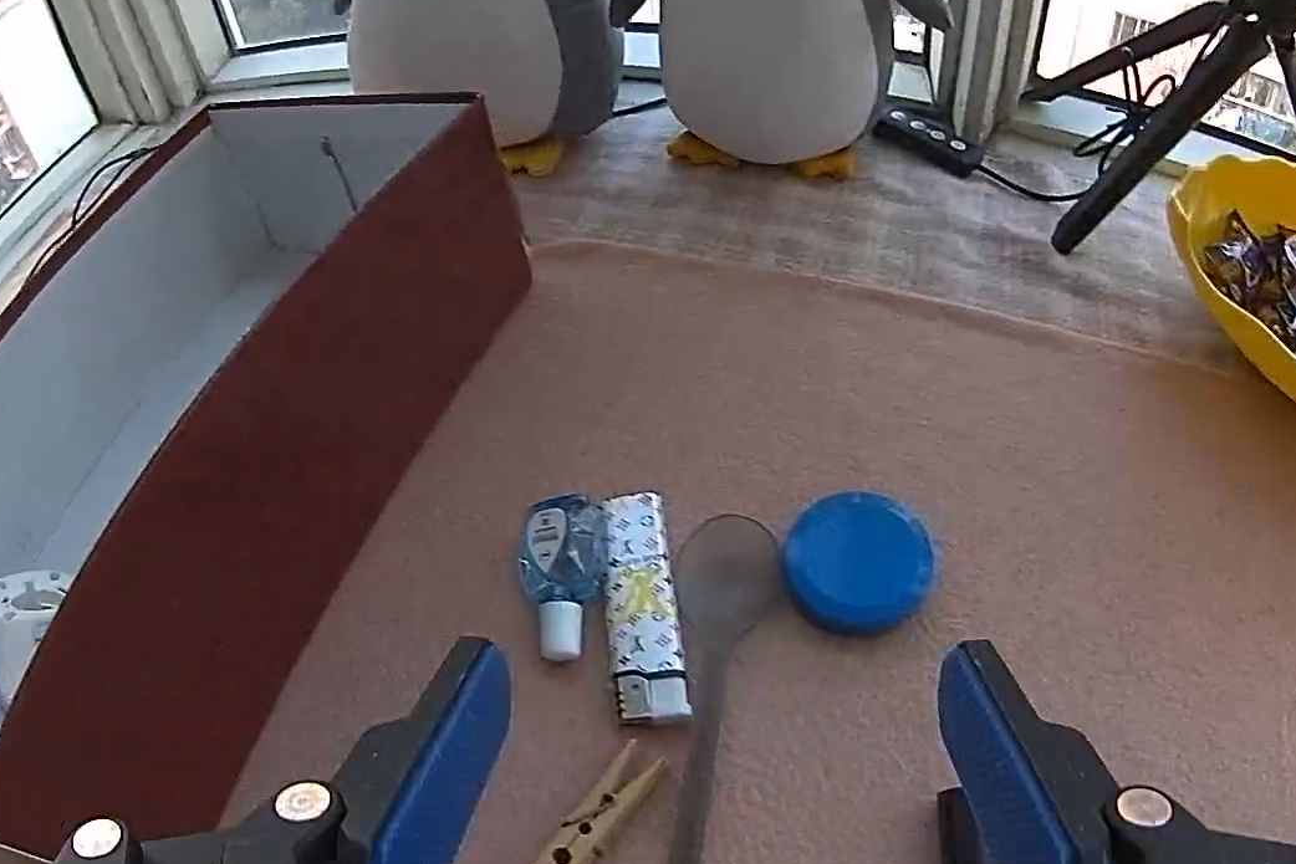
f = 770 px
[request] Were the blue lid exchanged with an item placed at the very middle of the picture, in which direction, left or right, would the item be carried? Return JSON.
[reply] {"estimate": "right"}
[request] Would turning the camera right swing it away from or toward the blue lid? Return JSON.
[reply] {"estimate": "toward"}
